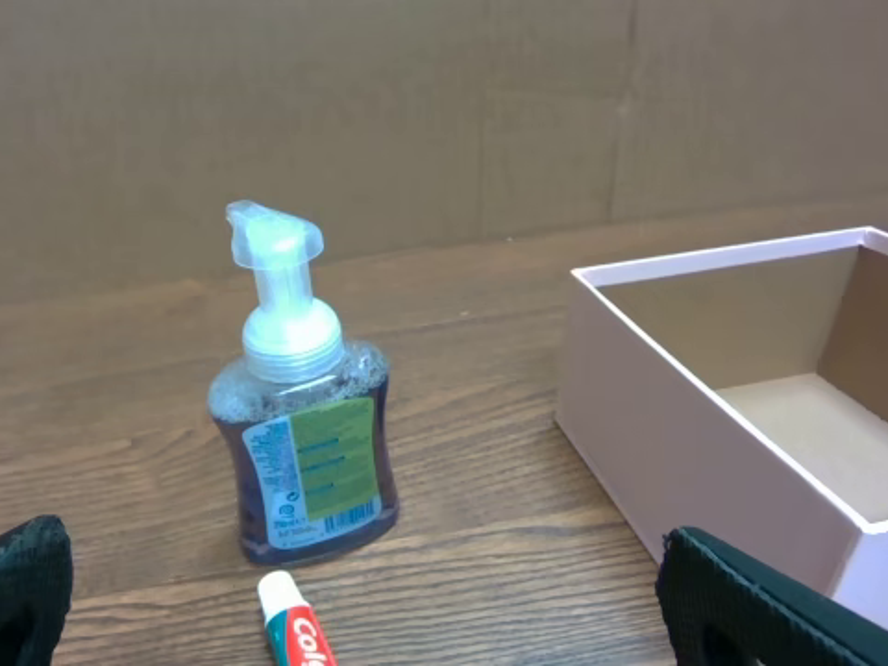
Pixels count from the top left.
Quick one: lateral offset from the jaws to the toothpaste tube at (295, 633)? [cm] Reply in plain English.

To be in line with the toothpaste tube at (295, 633), the fingertips should slide 3 cm left.

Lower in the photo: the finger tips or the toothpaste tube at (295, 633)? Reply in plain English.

In the photo, the toothpaste tube at (295, 633) appears lower than the finger tips.

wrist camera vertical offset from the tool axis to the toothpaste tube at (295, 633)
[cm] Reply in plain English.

In the end effector frame, the vertical misalignment between the approach axis and the toothpaste tube at (295, 633) is 14 cm down.

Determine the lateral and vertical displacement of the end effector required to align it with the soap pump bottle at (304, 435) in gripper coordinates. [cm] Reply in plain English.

Aligning the claw with the soap pump bottle at (304, 435) in gripper coordinates takes 3 cm left and 8 cm down.

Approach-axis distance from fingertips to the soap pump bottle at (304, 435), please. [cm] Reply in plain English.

The forward offset of the soap pump bottle at (304, 435) from the gripper's fingertips along the approach axis is 14 cm.

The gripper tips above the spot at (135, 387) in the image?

No.

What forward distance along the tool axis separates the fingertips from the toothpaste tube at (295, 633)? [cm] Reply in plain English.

Counting only the direction the gripper points, the toothpaste tube at (295, 633) is ahead of the jaw tips by 9 cm.

